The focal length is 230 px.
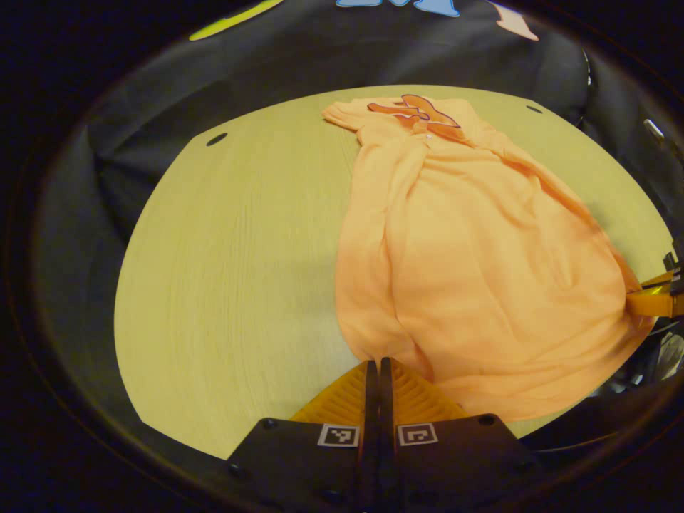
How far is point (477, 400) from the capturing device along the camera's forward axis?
11.2 centimetres

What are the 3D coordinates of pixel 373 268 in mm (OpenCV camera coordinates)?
(26, 11, 184)

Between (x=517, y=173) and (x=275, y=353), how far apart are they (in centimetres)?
35.5

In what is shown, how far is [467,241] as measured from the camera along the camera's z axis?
178 millimetres

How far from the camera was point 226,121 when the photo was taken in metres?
0.514

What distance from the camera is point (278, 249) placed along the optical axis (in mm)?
222

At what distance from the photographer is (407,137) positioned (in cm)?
26.1

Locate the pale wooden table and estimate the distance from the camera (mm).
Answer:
[234,271], 221 mm

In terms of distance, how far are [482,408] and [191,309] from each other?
0.292 metres

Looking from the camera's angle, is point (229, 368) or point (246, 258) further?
point (246, 258)

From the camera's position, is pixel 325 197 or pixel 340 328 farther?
pixel 325 197

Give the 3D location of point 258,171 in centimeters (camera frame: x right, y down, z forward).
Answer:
(-12.7, -14.2, 30.3)

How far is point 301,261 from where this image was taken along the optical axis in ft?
0.688

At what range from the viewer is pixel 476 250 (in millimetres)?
173

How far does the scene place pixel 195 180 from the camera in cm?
34.5

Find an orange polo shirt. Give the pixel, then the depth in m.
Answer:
[476,256], 0.170 m

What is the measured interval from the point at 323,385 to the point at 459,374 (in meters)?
0.103

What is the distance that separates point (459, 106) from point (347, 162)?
0.279m

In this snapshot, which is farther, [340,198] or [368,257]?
[340,198]
